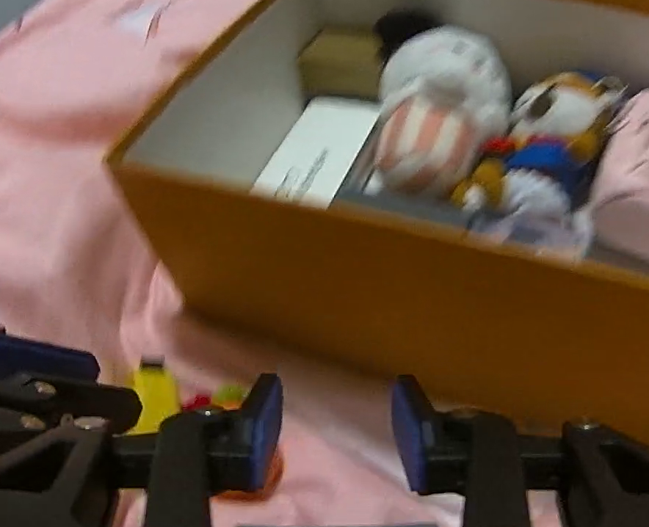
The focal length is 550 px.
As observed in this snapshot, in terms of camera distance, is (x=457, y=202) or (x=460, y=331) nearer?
(x=460, y=331)

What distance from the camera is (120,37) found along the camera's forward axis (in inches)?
14.66

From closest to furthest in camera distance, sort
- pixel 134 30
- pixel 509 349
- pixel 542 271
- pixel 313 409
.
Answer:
pixel 542 271
pixel 509 349
pixel 313 409
pixel 134 30

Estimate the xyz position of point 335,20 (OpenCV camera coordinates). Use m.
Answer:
(0.007, -0.171, 0.360)

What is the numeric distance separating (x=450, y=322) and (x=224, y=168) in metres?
0.16

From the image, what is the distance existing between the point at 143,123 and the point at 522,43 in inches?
9.23

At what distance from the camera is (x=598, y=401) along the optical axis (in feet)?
0.66

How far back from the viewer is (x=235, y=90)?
296 millimetres

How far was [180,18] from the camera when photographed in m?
0.38

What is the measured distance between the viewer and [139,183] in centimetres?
21.9

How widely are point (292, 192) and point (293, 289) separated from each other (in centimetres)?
9.5

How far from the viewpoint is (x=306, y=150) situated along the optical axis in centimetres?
33.2

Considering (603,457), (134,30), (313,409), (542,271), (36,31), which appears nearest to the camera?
(603,457)

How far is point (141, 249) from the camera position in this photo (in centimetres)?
31.3

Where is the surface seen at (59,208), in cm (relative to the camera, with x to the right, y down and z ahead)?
(-14.4, -2.9, 27.4)

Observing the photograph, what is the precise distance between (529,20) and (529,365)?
21.9cm

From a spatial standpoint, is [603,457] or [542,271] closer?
[603,457]

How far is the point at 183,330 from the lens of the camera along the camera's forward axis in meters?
0.29

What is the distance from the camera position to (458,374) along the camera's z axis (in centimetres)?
23.0

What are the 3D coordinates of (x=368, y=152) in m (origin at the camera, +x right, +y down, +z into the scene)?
(0.027, -0.068, 0.330)

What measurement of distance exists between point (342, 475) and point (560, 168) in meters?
0.19

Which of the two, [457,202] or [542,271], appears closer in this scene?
[542,271]

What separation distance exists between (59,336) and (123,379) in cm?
4.2
